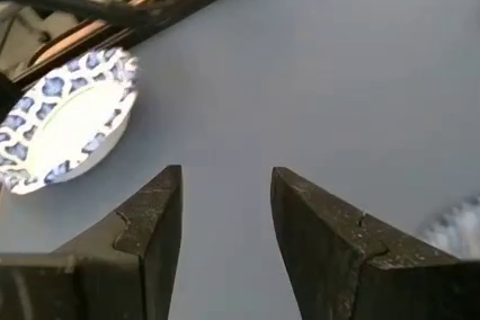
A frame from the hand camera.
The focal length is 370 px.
left or right to line up w/ the grey-blue patterned bowl at pixel (x=60, y=130)?
A. right
B. left

B. left

How far forward until the jaws are level with the grey-blue patterned bowl at pixel (x=60, y=130)?
A. 309mm
B. 107mm
C. 63mm
D. 182mm

A. 309mm

